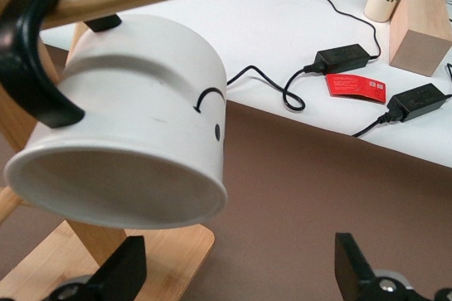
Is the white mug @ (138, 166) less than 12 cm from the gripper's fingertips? Yes.
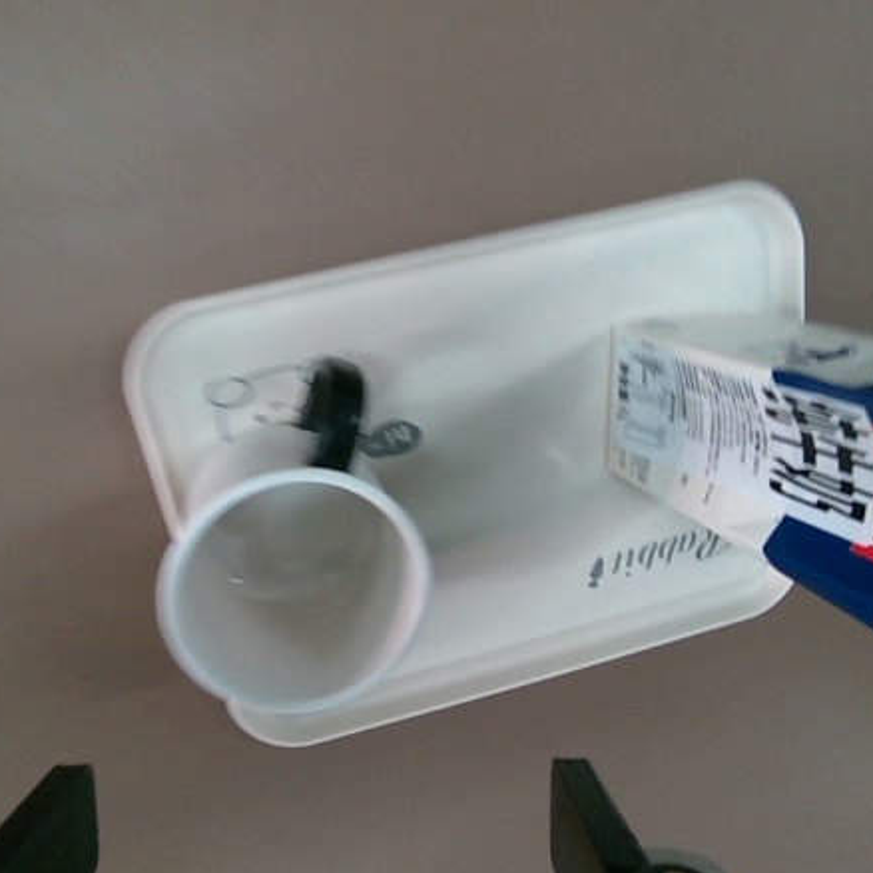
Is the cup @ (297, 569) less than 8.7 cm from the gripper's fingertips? No.
